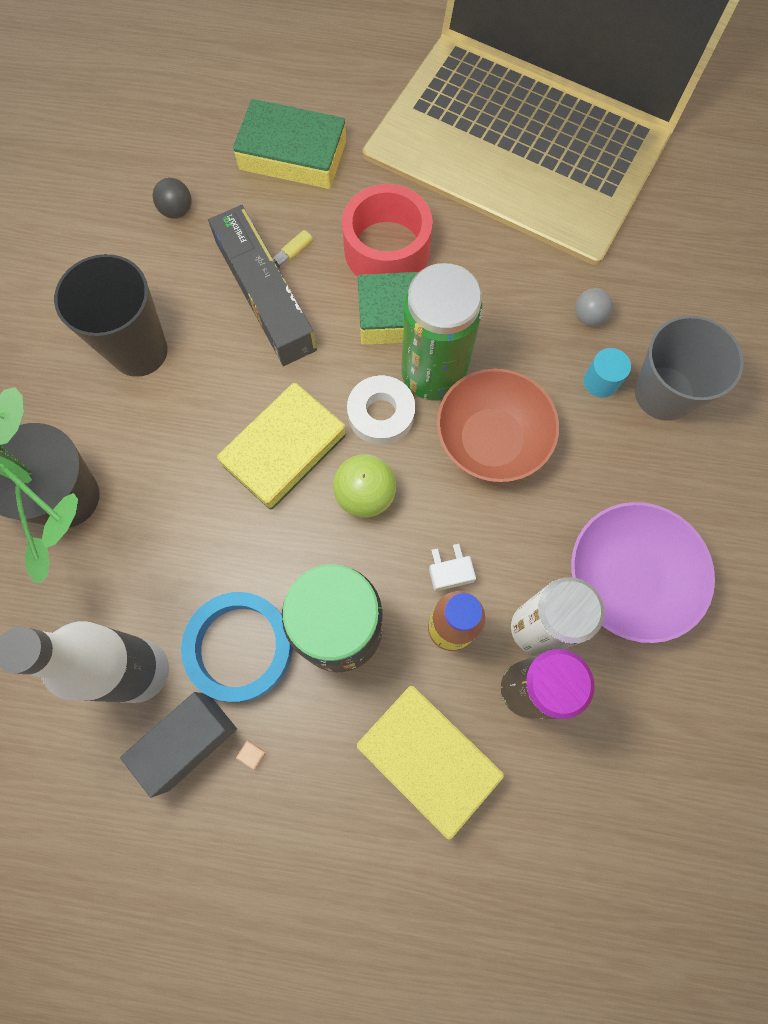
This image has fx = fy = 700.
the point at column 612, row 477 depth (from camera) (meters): 0.731
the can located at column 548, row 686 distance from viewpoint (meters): 0.542
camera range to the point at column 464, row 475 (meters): 0.731
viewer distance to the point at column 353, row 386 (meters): 0.759
